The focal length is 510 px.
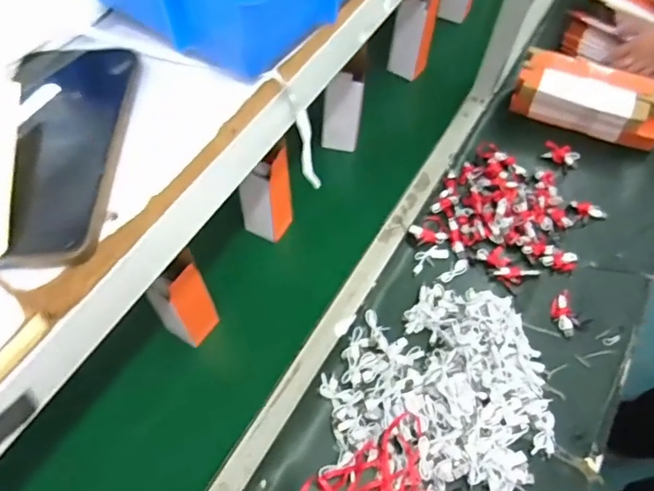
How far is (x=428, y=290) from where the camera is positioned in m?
0.863

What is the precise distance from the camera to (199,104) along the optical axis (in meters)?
0.315

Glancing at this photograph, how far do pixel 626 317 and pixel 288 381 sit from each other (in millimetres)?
599

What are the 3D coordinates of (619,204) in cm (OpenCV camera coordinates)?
(53.9, -7.6, 94.8)

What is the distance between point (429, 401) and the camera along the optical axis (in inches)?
28.72

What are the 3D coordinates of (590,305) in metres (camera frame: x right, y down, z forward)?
(0.459, 0.105, 0.892)

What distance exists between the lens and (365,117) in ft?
3.841

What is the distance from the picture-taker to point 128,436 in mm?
984

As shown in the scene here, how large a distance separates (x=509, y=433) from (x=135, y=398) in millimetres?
699

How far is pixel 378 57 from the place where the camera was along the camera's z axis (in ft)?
3.646

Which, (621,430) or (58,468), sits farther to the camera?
(621,430)

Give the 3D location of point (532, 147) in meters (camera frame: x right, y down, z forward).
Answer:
(0.418, -0.200, 1.045)

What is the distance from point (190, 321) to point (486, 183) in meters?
0.598

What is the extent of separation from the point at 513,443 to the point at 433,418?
0.388 ft

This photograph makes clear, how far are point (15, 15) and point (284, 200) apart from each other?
0.541 meters

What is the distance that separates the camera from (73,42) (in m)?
0.343

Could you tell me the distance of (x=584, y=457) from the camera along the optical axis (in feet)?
2.368

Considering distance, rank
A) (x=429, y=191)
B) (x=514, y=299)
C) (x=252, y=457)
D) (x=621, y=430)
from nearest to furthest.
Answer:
(x=252, y=457) → (x=514, y=299) → (x=429, y=191) → (x=621, y=430)

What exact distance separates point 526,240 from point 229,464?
2.000ft

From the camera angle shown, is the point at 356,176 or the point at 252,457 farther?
the point at 356,176

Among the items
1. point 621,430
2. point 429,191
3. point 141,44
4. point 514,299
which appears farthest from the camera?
point 621,430

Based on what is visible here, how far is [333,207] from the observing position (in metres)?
1.142

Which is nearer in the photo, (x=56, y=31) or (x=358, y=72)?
(x=56, y=31)
